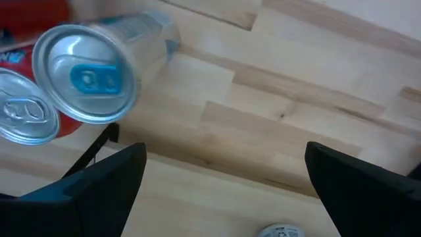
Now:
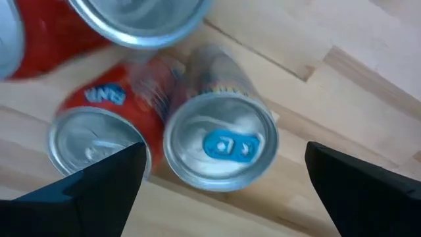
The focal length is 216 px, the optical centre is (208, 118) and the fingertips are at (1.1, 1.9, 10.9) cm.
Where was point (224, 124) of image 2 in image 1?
[82, 60]
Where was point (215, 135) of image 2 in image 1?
[77, 70]
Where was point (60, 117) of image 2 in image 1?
out of view
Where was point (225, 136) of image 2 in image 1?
[86, 70]
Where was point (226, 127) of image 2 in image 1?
[85, 62]
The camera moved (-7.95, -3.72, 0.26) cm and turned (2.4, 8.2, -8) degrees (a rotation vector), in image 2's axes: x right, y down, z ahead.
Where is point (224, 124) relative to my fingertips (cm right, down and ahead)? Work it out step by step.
In image 1: (82, 60)
Lens distortion: small
Corrected for the turn = (82, 60) rotated by (-2.4, -8.2, 8) degrees = (49, 44)
Shift in x = 49 − 224 = -175 px
Pixels from centre = 49 − 208 = -159 px
Depth = (focal length × move right − pixels from centre × move ahead) / shift = (216 × (-7.95) − (-159) × 0.26) / (-175) = (-1717.2 − (-41.34)) / (-175) = -1675.86 / (-175) = 9.6 cm
Right of the camera = (x − centre x) × depth / focal length = (224 − 208) × 9.6 / 216 = 0.7 cm
Down from the camera = (y − centre y) × depth / focal length = (124 − 118) × 9.6 / 216 = 0.3 cm
Offset = (right, down, depth) − fingertips = (0.7, 0.3, 9.6) − (1.1, 1.9, 10.9) = (-0.4, -1.6, -1.3) cm
Between the fingers? no
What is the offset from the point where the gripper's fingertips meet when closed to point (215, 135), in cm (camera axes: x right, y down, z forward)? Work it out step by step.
In image 1: (77, 70)
Lens distortion: small
Corrected for the turn = (77, 70) rotated by (-2.4, -8.2, 8) degrees = (41, 53)
Shift in x = 41 − 215 = -174 px
Pixels from centre = 41 − 208 = -167 px
Depth = (focal length × move right − pixels from centre × move ahead) / shift = (216 × (-7.95) − (-167) × 0.26) / (-174) = (-1717.2 − (-43.42)) / (-174) = -1673.78 / (-174) = 9.6 cm
Right of the camera = (x − centre x) × depth / focal length = (215 − 208) × 9.6 / 216 = 0.3 cm
Down from the camera = (y − centre y) × depth / focal length = (135 − 118) × 9.6 / 216 = 0.8 cm
Offset = (right, down, depth) − fingertips = (0.3, 0.8, 9.6) − (1.1, 1.9, 10.9) = (-0.8, -1.1, -1.3) cm
Between the fingers? maybe
